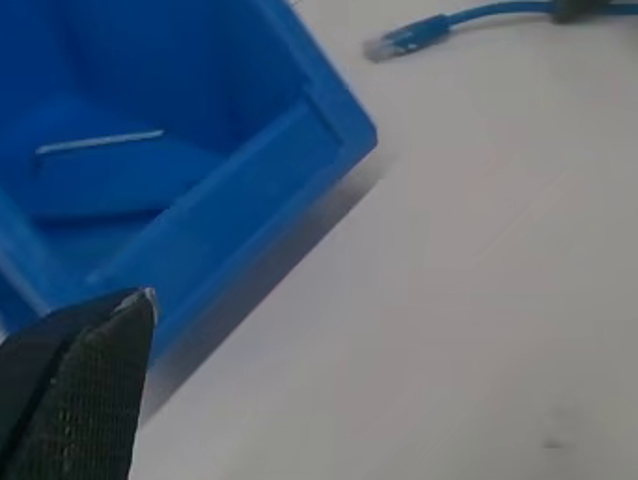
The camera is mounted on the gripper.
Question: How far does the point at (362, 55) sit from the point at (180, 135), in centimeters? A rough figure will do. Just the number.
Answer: 10

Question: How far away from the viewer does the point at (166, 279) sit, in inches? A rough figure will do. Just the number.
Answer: 8

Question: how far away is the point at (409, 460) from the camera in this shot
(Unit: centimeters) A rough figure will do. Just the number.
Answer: 19

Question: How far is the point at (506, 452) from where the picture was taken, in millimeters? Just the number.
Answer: 188

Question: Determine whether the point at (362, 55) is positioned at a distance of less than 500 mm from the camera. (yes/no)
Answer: Yes.

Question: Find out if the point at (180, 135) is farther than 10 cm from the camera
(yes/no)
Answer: Yes.

